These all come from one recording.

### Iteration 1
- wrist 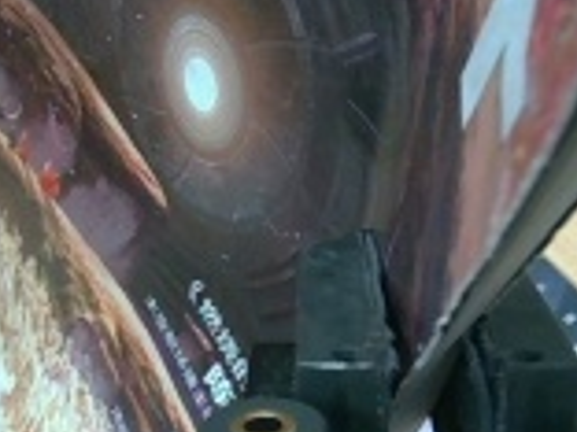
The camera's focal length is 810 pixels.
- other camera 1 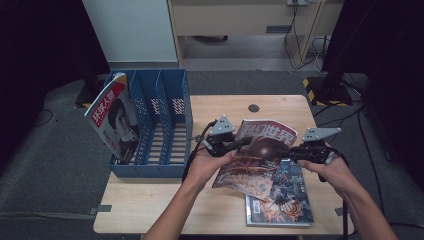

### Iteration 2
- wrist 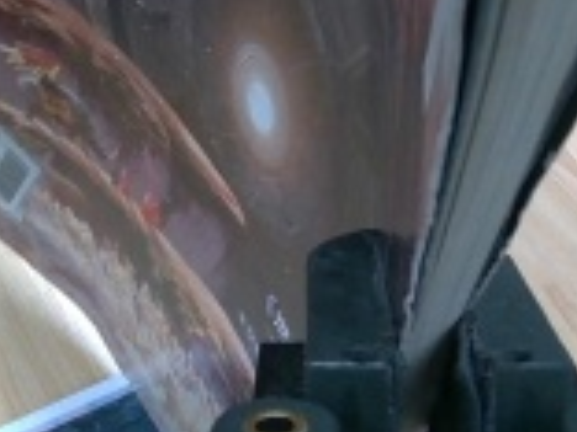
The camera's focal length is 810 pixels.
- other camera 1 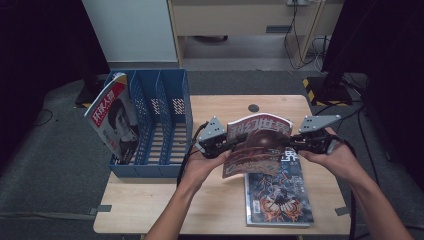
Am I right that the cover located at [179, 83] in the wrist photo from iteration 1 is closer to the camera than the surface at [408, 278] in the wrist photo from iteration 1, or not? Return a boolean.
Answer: False
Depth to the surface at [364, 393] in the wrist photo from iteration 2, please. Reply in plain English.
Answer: Relative to the camera, the surface at [364, 393] in the wrist photo from iteration 2 sits at a depth of 7.6 centimeters.
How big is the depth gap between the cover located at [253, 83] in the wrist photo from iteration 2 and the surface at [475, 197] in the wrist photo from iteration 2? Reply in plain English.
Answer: Along the optical axis, the cover located at [253, 83] in the wrist photo from iteration 2 is offset behind the surface at [475, 197] in the wrist photo from iteration 2 by 5.5 centimeters.
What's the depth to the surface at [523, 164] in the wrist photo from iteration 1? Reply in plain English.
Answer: From where the picture was taken, the surface at [523, 164] in the wrist photo from iteration 1 is about 6.8 centimeters away.
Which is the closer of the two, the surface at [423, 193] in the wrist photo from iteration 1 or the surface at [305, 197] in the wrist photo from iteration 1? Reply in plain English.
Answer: Of the surface at [423, 193] in the wrist photo from iteration 1 and the surface at [305, 197] in the wrist photo from iteration 1, the shallower in depth is the surface at [423, 193] in the wrist photo from iteration 1.
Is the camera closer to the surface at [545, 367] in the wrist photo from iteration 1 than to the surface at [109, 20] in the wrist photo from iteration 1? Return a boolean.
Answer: True
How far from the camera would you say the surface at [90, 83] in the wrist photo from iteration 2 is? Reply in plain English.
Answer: The surface at [90, 83] in the wrist photo from iteration 2 has a depth from the camera of 18.6 centimeters.
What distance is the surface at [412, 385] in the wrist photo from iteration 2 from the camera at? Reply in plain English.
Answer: The image puts the surface at [412, 385] in the wrist photo from iteration 2 at a depth of 8.6 centimeters.
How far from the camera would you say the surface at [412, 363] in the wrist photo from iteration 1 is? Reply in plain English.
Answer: The camera is separated from the surface at [412, 363] in the wrist photo from iteration 1 by 8.5 centimeters.
